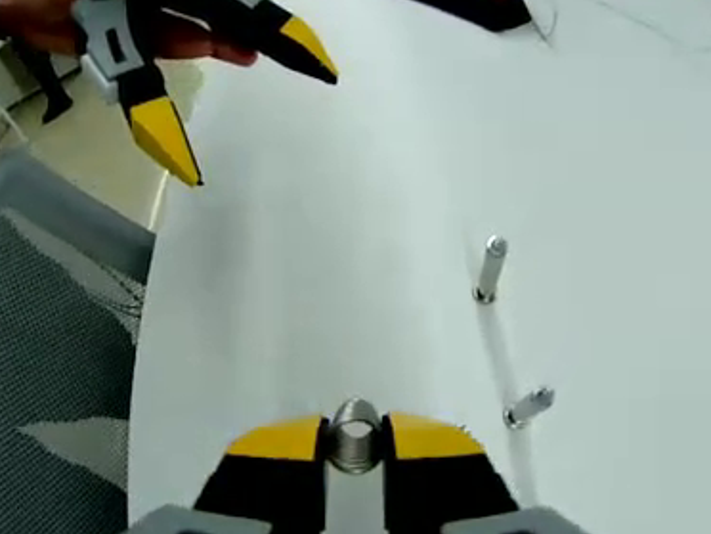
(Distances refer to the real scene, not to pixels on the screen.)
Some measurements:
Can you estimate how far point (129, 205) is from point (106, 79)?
159.0 centimetres.
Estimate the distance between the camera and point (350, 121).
35.1 centimetres.
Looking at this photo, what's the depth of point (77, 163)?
174.6 centimetres.
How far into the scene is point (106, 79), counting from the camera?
14.9 centimetres.
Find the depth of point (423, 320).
24.7 centimetres.
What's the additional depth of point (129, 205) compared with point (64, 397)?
124.7 centimetres.
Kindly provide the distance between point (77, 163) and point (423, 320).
222.8 centimetres.
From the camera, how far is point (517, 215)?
27.3 centimetres.
